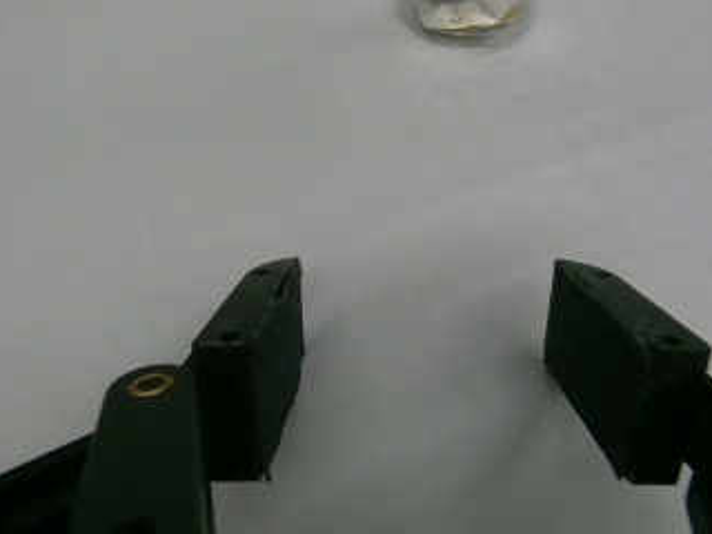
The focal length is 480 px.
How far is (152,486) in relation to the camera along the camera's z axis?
50 millimetres

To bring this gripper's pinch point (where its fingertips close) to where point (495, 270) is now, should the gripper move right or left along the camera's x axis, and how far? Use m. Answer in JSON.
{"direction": "right", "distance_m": 0.022}

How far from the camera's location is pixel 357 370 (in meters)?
0.113

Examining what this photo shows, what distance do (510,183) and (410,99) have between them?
45mm

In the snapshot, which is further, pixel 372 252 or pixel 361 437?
pixel 372 252

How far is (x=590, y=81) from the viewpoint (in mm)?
160

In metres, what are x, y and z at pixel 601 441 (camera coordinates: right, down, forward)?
(0.039, 0.028, 0.075)

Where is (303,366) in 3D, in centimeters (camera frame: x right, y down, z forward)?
(-1.2, 2.3, 11.5)

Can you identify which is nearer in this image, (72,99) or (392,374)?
(392,374)

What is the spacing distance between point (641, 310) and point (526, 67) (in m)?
0.119

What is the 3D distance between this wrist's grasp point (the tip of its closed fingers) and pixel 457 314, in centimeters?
1.3

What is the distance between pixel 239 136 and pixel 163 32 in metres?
0.063

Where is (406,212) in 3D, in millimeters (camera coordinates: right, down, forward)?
(14, -15, 136)

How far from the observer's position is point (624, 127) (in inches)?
5.86

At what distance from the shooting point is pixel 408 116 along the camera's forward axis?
154 millimetres

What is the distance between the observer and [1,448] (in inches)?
4.25

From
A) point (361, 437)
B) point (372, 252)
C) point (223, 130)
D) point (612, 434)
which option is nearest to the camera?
point (612, 434)

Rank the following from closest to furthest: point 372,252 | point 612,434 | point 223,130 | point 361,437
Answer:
1. point 612,434
2. point 361,437
3. point 372,252
4. point 223,130

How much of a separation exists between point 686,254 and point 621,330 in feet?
0.250

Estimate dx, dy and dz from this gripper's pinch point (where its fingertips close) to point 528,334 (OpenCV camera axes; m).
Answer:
(0.027, 0.009, 0.003)

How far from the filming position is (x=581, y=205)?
0.135m

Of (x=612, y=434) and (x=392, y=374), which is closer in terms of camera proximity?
(x=612, y=434)

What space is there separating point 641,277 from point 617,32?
4.11 inches

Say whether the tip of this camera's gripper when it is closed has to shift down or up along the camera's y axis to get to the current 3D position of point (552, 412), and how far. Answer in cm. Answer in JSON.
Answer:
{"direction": "down", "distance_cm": 2.5}

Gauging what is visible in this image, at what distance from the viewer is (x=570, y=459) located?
0.333ft

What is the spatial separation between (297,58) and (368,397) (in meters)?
0.121

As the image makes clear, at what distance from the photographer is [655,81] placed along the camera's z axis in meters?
0.159
